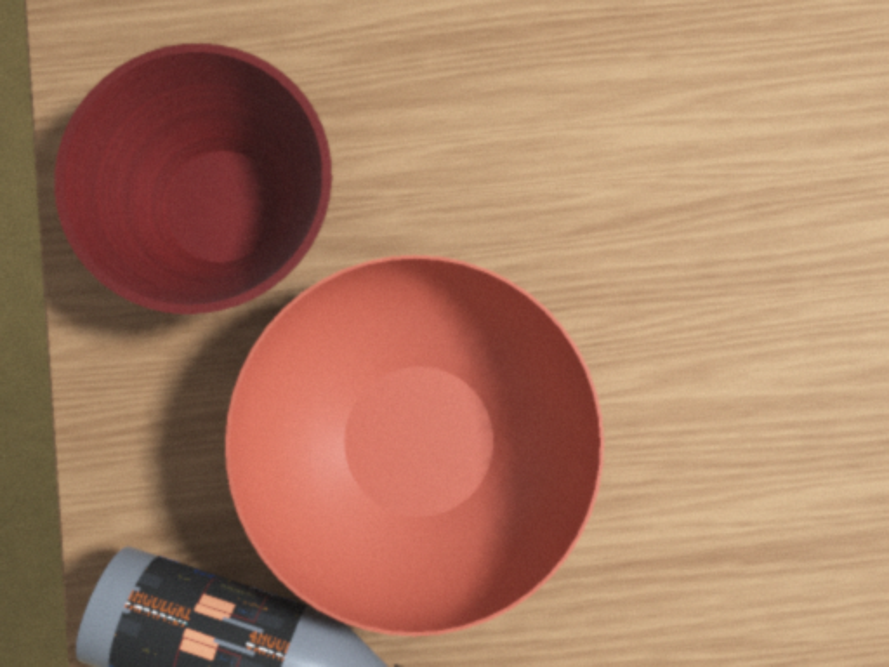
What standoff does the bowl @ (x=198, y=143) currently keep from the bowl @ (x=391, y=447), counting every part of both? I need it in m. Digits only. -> 0.01
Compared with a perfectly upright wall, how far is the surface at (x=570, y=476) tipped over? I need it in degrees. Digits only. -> 30
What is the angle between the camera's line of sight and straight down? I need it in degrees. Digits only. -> 6
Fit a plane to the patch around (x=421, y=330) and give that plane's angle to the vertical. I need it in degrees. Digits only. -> 52
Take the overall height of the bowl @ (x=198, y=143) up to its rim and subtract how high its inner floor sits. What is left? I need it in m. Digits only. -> 0.05
